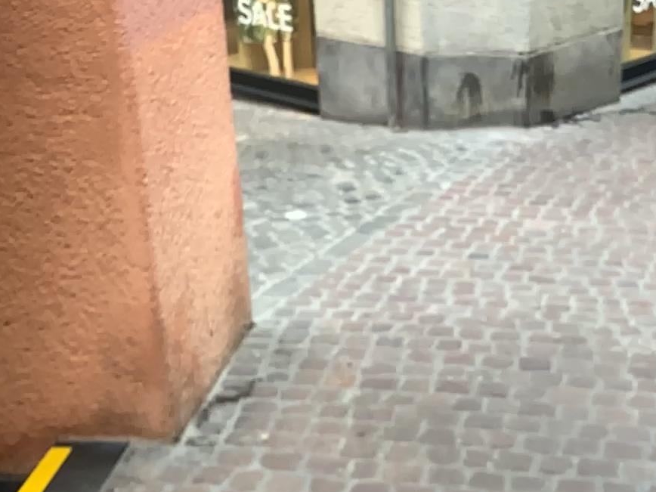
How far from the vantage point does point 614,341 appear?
3816mm

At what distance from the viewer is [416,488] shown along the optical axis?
2.94 meters

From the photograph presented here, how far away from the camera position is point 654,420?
3257 mm

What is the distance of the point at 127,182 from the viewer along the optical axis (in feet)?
9.91

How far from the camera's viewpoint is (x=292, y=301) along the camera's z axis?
4.25 metres

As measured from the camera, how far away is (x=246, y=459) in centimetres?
311

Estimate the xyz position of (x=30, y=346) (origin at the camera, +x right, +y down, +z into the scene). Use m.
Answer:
(-0.76, 0.26, 3.21)

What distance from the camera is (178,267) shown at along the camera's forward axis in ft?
10.9

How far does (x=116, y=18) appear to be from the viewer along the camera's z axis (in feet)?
9.44

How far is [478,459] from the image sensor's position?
3.07 m
